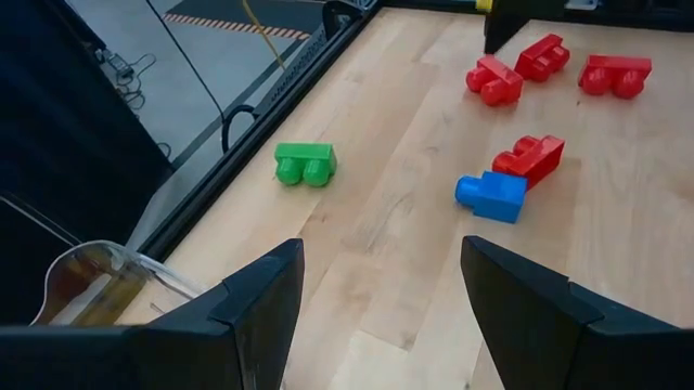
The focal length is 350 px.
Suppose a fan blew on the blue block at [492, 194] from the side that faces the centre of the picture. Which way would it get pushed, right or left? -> right
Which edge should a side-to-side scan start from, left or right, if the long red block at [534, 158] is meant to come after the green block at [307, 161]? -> left
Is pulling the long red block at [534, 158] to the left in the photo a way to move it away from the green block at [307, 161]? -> no
